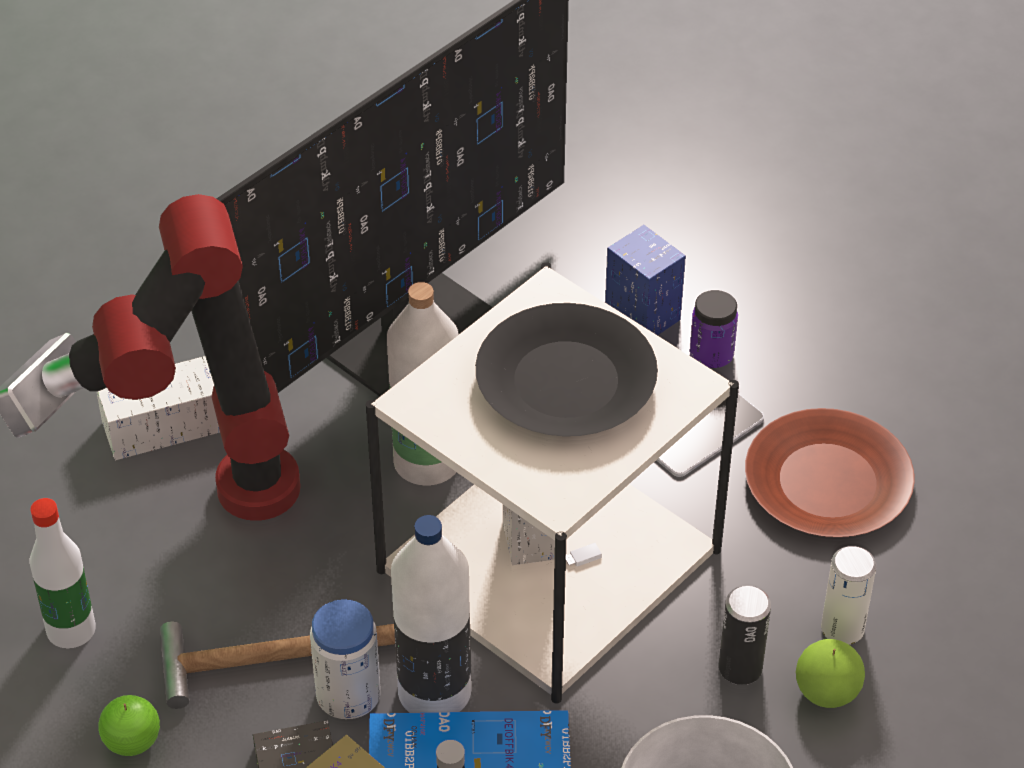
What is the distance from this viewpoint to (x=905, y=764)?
275.1cm

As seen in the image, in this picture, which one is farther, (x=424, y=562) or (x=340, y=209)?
(x=340, y=209)

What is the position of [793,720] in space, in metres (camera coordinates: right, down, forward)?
(0.333, 0.399, 2.793)

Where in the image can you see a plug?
(584,555)

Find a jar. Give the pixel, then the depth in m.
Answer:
[345,659], 2.699 m

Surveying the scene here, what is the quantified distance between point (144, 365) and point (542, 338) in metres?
0.470

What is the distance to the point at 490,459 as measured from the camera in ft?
8.723

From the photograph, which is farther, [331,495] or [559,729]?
[331,495]

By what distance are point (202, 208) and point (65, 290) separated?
25.76 inches

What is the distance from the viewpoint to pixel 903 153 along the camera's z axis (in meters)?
3.470

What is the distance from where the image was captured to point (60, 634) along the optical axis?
2.842 metres

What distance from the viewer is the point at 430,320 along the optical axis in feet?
9.355

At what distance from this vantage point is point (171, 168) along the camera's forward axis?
3.445 meters

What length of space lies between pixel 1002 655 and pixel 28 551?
47.74 inches

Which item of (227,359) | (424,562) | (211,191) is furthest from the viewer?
(211,191)

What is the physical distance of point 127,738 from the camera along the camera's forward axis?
271.4 cm

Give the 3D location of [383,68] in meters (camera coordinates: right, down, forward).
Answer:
(-0.196, -0.482, 3.599)

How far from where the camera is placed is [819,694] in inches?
108.77

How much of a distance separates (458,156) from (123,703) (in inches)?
32.89
